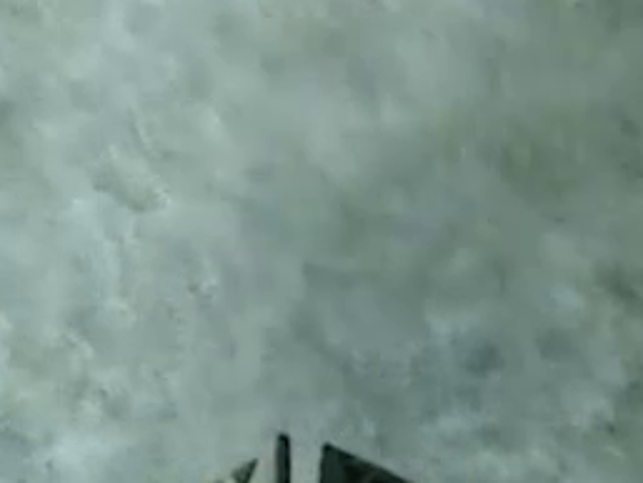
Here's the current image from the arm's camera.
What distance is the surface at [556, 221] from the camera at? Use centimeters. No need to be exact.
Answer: 13 centimetres.
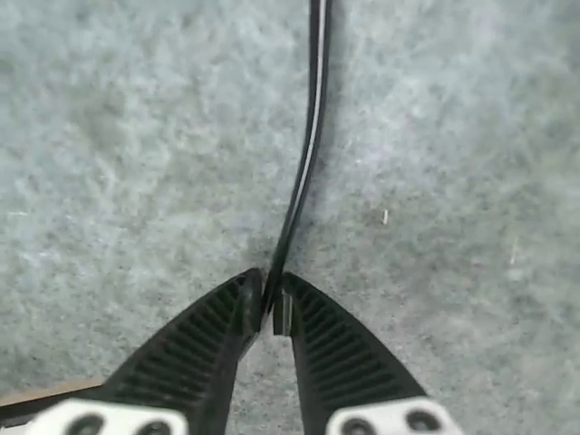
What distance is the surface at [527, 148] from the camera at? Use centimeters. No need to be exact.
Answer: 10 centimetres.
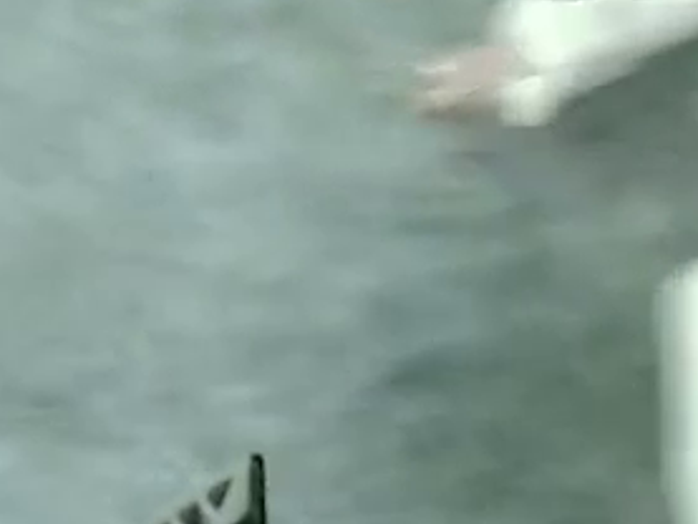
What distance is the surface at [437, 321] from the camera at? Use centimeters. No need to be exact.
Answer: 18 centimetres.
